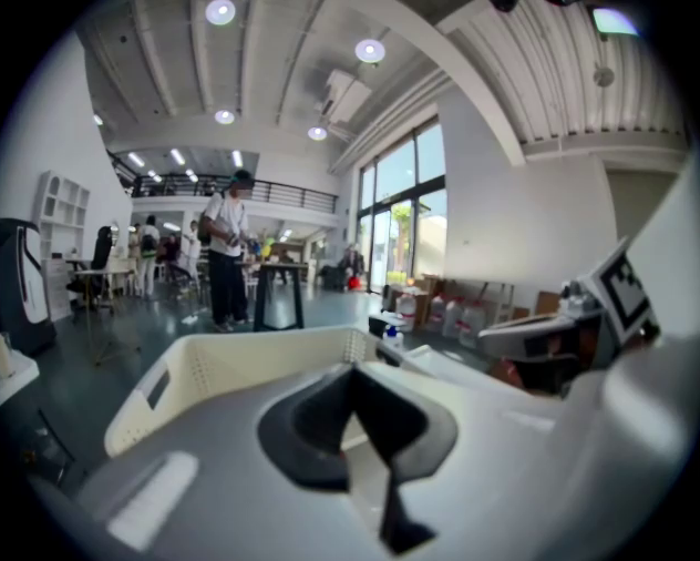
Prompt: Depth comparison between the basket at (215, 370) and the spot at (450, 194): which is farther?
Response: It's the spot at (450, 194).

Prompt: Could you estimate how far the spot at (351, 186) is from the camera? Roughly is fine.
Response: 205 in, roughly.

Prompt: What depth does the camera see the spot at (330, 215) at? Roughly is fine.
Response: It's roughly 232 in from the lens.

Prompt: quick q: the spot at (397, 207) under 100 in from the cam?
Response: No.

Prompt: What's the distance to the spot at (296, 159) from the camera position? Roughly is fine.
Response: Approximately 203 in.

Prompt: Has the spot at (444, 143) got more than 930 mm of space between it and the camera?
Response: Yes.

